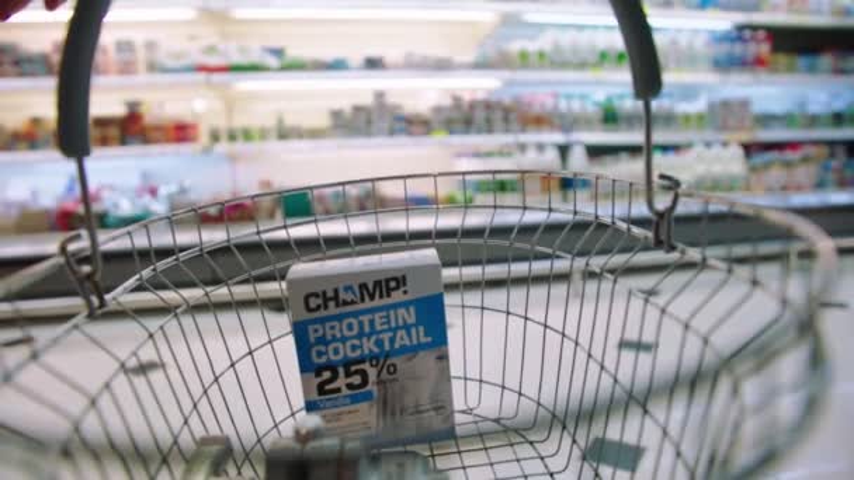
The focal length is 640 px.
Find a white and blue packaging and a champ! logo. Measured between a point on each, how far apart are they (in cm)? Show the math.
White and blue packaging: pixel (374, 345), depth ≈ 57.2 cm
Champ! logo: pixel (354, 294), depth ≈ 56.8 cm
Offset across the image ≈ 4.9 cm
Depth offset = 57.2 − 56.8 = 0.4 cm
Total distance = √(offset across the image² + depth offset²) = √(4.9² + 0.4²) = 4.9 cm
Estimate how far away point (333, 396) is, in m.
0.570
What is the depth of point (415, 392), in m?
0.582
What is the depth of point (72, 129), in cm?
52.2
